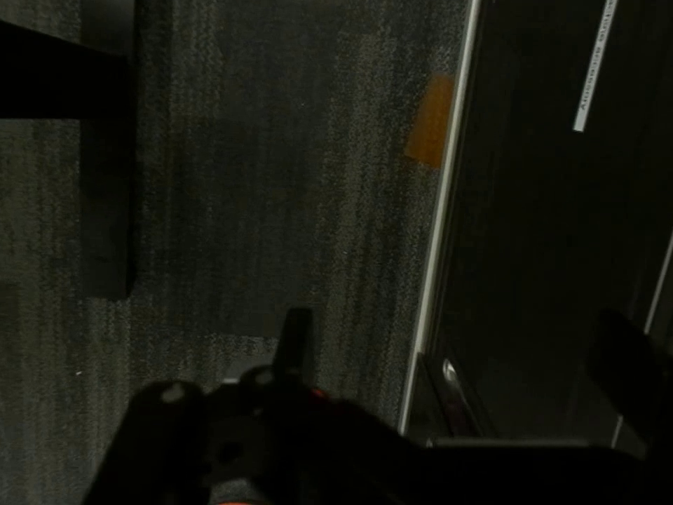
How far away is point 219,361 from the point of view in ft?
2.89

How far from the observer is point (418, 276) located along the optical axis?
845 millimetres

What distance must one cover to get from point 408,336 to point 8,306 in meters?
0.65

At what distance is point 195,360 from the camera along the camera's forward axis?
879 mm

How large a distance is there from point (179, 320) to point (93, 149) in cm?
29.4

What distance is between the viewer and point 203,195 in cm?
80.6

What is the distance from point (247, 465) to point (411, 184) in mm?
721

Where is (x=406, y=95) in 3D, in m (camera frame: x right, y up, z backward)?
(0.106, 0.235, -0.771)

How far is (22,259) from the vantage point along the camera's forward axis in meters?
0.82

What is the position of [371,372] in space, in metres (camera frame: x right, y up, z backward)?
(0.061, -0.209, -0.889)

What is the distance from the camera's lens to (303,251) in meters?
0.84

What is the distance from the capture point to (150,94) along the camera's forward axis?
76.1 cm

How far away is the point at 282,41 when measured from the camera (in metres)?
0.75

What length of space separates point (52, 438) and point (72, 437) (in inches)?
1.30

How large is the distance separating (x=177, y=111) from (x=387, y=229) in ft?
1.20

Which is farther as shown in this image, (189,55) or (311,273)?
(311,273)

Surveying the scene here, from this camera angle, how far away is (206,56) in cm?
75.0

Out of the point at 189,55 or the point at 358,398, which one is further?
the point at 358,398

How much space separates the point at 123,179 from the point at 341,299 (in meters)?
0.38

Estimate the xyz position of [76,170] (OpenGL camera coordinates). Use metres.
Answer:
(-0.389, 0.123, -0.788)

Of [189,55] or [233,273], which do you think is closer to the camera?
[189,55]
